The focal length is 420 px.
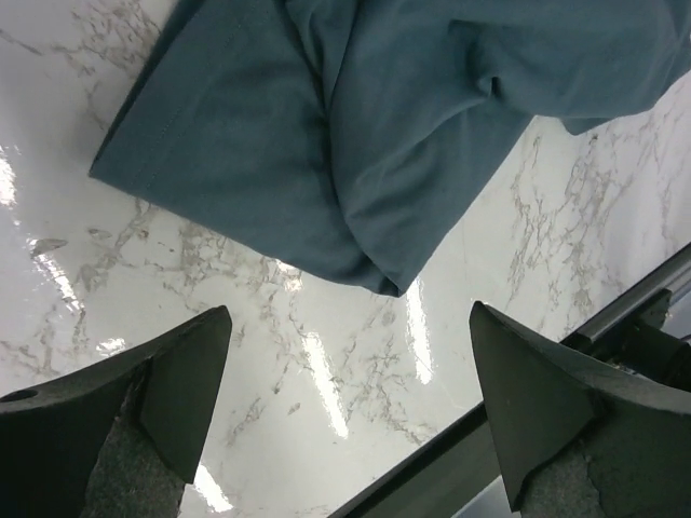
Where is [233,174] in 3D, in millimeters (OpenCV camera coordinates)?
(-58, -42, 207)

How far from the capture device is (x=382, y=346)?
1.061 ft

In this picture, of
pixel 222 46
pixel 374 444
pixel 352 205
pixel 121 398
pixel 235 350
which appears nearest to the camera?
pixel 121 398

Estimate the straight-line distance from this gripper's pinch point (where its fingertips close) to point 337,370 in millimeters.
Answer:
169

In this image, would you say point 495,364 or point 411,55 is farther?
point 411,55

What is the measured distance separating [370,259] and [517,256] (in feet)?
0.567

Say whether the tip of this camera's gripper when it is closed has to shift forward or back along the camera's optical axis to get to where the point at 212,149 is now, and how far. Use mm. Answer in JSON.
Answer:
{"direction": "forward", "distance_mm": 48}

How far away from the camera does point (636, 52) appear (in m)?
0.268

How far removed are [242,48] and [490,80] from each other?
0.139m

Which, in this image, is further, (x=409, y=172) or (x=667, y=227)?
(x=667, y=227)

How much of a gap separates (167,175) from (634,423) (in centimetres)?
19.0

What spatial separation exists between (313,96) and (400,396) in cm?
25.5

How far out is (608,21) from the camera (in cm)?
23.6

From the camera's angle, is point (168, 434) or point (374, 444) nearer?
point (168, 434)

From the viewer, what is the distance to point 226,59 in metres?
0.187

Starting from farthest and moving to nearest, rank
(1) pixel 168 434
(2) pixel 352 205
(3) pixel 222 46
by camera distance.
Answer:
(2) pixel 352 205, (3) pixel 222 46, (1) pixel 168 434

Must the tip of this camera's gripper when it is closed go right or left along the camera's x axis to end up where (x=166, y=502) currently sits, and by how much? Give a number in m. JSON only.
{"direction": "left", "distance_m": 0.042}

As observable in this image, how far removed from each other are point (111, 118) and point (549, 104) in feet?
0.839

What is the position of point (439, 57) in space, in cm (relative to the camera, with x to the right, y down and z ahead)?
(4.8, -11.0, 22.8)

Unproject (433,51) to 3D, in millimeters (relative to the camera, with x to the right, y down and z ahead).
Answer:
(44, -112, 225)

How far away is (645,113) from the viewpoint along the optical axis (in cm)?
40.1

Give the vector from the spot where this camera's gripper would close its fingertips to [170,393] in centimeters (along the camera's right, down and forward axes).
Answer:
(-4.2, 1.3, -4.9)

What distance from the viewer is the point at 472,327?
0.484 feet

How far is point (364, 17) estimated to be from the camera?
19.2 cm

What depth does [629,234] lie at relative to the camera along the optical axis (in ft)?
1.566

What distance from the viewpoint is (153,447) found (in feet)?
0.305

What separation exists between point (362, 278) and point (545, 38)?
0.176 meters
